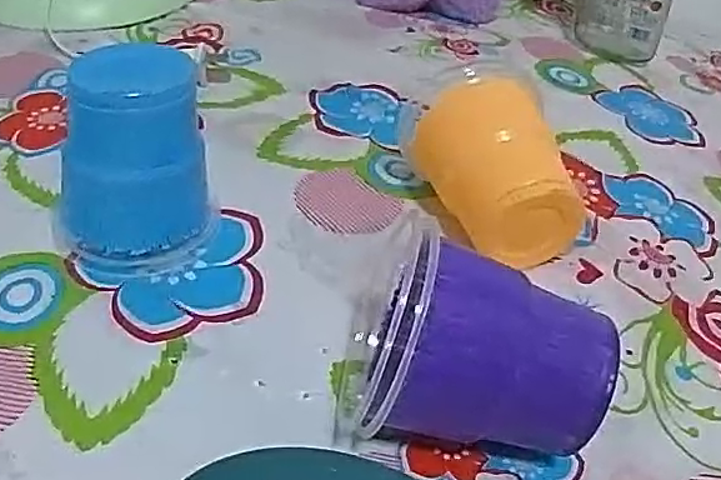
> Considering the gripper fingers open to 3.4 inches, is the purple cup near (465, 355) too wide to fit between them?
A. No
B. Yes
A. No
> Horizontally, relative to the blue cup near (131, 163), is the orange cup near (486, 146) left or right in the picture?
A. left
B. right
B. right
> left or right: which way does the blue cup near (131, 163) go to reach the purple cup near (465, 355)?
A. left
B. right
B. right
